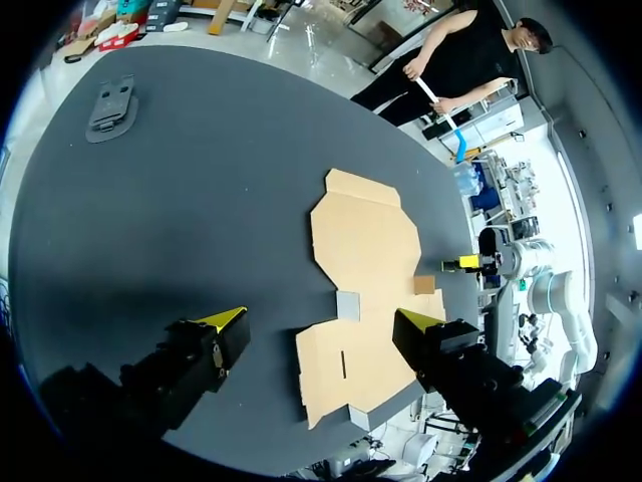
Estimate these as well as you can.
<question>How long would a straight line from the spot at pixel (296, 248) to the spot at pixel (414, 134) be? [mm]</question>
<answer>3097 millimeters.</answer>
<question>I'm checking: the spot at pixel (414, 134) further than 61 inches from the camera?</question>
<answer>Yep.</answer>
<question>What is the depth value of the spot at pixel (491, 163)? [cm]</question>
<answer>311.5 centimeters.</answer>
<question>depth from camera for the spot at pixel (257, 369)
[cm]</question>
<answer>18.8 centimeters.</answer>
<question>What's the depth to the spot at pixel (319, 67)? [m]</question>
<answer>1.718 meters.</answer>
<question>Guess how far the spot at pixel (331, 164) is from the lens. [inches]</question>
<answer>12.7 inches.</answer>
